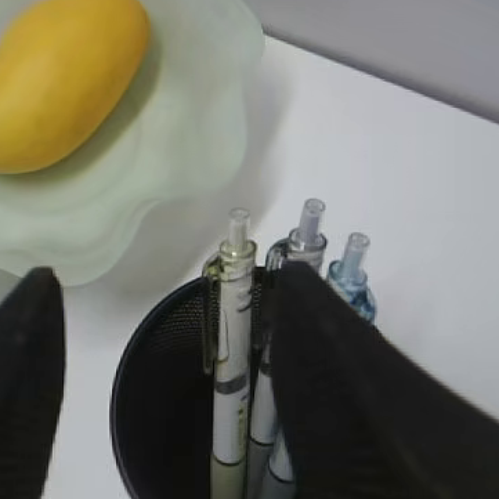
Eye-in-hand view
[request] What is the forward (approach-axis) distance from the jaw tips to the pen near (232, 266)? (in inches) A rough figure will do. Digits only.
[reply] 2
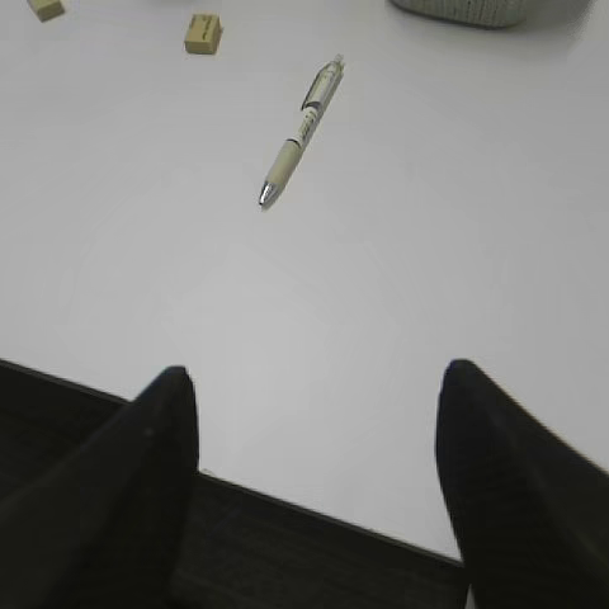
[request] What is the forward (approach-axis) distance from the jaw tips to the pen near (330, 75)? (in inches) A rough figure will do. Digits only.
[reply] 15
